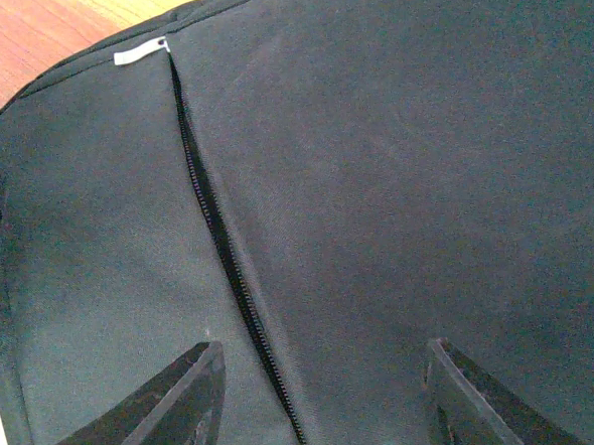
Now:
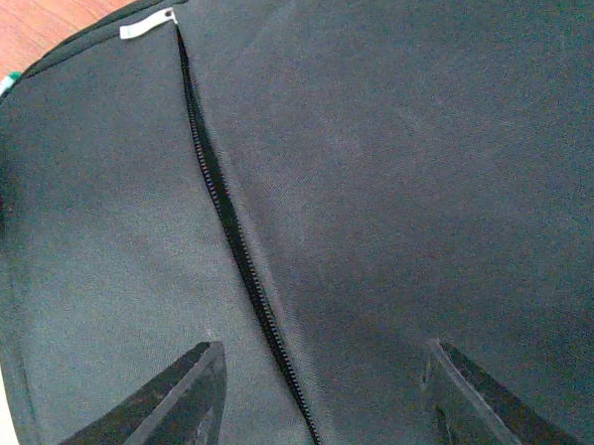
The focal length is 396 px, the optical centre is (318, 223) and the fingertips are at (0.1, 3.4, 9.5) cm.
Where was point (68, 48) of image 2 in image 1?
[62, 71]
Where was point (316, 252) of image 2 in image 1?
[300, 265]
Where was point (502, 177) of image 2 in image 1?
[466, 197]
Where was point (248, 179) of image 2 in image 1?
[238, 199]
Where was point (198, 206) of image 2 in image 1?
[192, 223]
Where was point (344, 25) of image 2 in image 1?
[327, 60]
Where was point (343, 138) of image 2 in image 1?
[325, 162]
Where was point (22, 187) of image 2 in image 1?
[21, 204]
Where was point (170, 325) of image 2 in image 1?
[166, 333]
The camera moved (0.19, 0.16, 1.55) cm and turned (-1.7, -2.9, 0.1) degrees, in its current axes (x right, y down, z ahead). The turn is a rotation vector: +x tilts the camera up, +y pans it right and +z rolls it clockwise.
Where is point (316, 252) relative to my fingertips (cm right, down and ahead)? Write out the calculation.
In image 1: (300, 265)
Lens distortion: small
Without the rotation = (300, 265) rotated by (1.7, 2.9, -0.1) degrees = (320, 253)
Shift in x = 320 - 316 = 4 px, too small to triangulate
Estimated depth ≈ 15.3 cm
Right of the camera = (x - centre x) × depth / focal length = (316 - 318) × 15.3 / 396 = -0.1 cm
Down from the camera = (y - centre y) × depth / focal length = (252 - 223) × 15.3 / 396 = 1.1 cm
From the fingertips = (right, down, depth) - fingertips = (-0.1, 1.1, 15.3) - (0.1, 3.4, 9.5) = (-0.2, -2.3, 5.8) cm
Between the fingers? no
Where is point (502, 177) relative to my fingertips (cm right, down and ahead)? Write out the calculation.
In image 1: (466, 197)
Lens distortion: small, but the shift is too small to rely on once the turn is undone
Estimated depth ≈ 14.4 cm
Right of the camera = (x - centre x) × depth / focal length = (502 - 318) × 14.4 / 396 = 6.7 cm
Down from the camera = (y - centre y) × depth / focal length = (177 - 223) × 14.4 / 396 = -1.7 cm
From the fingertips = (right, down, depth) - fingertips = (6.7, -1.7, 14.4) - (0.1, 3.4, 9.5) = (6.6, -5.1, 4.9) cm
Between the fingers? no
